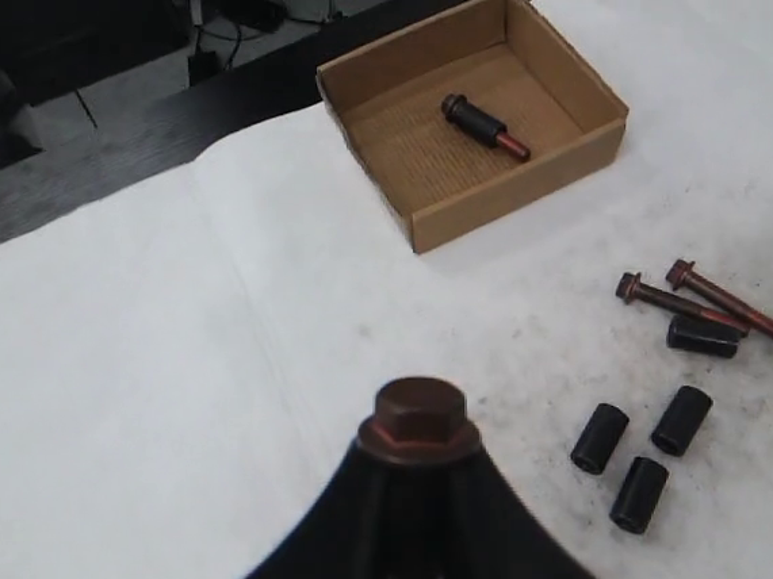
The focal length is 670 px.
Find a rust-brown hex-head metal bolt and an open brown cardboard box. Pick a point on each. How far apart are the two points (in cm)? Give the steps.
Rust-brown hex-head metal bolt: at (420, 410), depth ~ 10.7 cm
Open brown cardboard box: at (525, 184), depth ~ 41.8 cm
Offset across the image ~ 11.5 cm
Depth offset = 41.8 - 10.7 = 31.1 cm
Distance = sqrt(offset across the image**2 + depth offset**2) = sqrt(11.5**2 + 31.1**2) = 33.2 cm
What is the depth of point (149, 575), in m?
0.346
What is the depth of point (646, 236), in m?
0.420
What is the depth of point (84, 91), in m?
1.651
